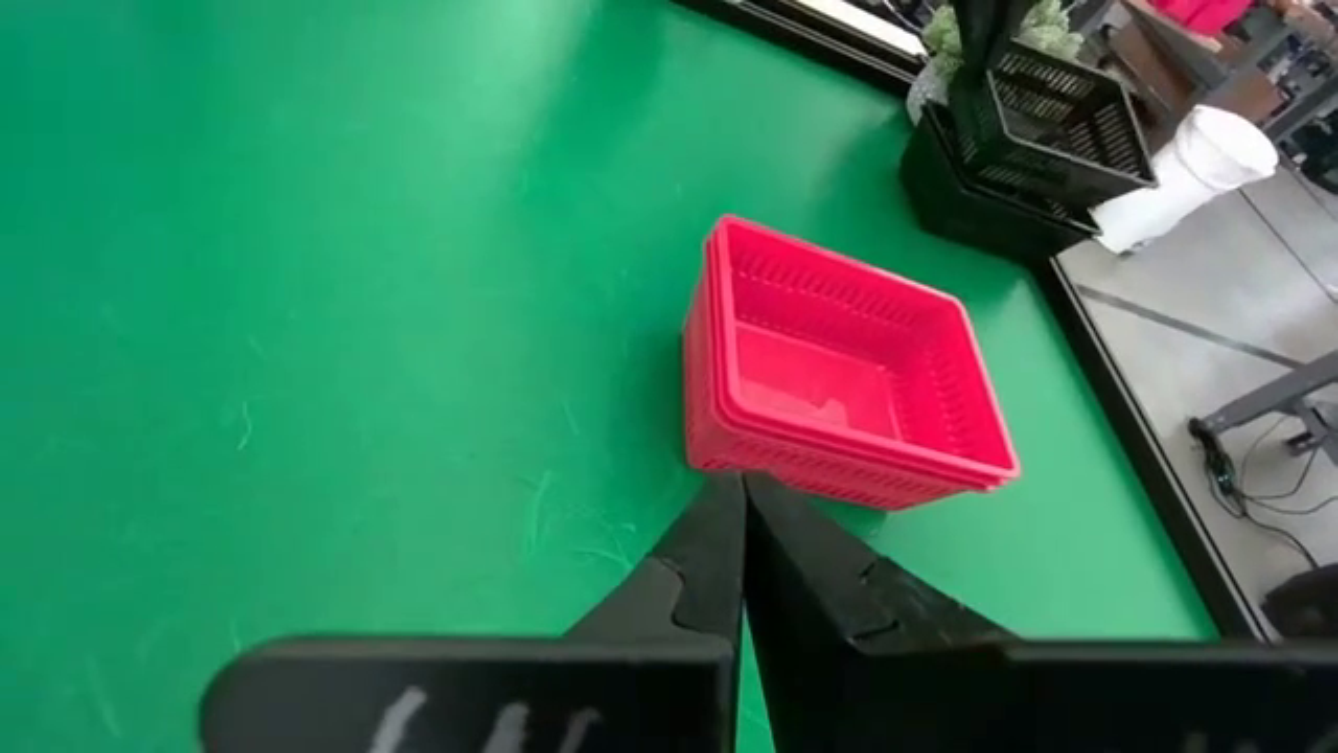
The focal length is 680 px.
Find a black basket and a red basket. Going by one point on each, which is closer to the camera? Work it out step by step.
Black basket: at (1048, 124), depth ≈ 60.5 cm
Red basket: at (843, 404), depth ≈ 37.3 cm
Comparison: 37.3 < 60.5
Closer to the camera: red basket
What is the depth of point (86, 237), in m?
0.258
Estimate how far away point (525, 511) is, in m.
0.274
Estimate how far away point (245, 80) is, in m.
0.335
